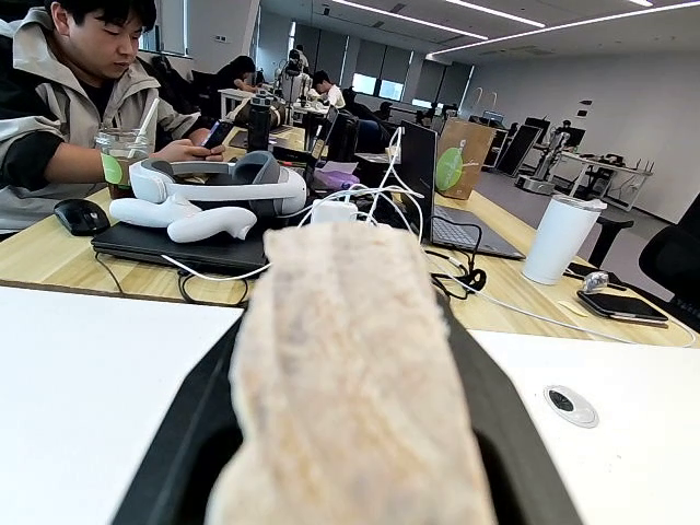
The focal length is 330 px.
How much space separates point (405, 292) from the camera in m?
0.074

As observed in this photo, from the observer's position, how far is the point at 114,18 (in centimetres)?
72.3

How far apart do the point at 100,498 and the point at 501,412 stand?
0.948 ft

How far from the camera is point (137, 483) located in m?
0.049

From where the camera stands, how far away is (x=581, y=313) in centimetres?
60.1

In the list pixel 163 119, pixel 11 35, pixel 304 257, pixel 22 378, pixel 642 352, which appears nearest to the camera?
pixel 304 257

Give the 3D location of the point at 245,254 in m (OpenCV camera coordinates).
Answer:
(-0.158, -0.025, 0.516)

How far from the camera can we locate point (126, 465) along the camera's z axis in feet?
0.809

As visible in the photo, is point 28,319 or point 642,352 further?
point 642,352

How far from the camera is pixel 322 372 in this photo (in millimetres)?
60

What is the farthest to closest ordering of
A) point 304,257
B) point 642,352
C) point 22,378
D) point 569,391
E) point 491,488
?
point 642,352, point 569,391, point 22,378, point 304,257, point 491,488

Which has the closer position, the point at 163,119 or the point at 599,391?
the point at 599,391

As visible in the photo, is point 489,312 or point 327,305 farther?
point 489,312

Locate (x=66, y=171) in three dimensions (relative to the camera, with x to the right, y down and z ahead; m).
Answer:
(-0.597, -0.210, 0.704)

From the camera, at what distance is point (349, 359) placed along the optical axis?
0.062m

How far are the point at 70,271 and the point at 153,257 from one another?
10.0cm

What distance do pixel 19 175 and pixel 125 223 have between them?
1.213ft

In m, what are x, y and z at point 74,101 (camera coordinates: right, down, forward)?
(-0.627, -0.390, 0.759)

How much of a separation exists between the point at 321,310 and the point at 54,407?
33.1 cm

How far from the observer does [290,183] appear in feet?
2.026

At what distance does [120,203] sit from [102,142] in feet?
0.659

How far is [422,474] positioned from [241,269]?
0.476 metres

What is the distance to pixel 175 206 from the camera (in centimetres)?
50.3
